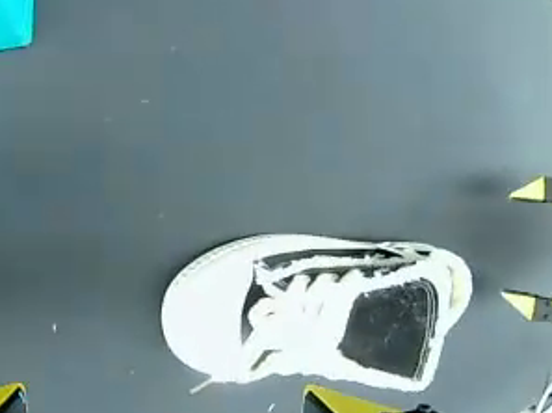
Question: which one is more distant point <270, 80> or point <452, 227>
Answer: Probably point <452, 227>.

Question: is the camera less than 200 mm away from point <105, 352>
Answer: no

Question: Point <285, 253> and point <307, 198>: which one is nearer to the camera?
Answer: That's point <285, 253>.

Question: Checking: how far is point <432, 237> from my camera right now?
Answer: Roughly 369 mm from the viewpoint.

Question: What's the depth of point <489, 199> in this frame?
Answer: Approximately 404 mm.

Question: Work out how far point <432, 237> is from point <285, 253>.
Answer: I'd say 178 mm.

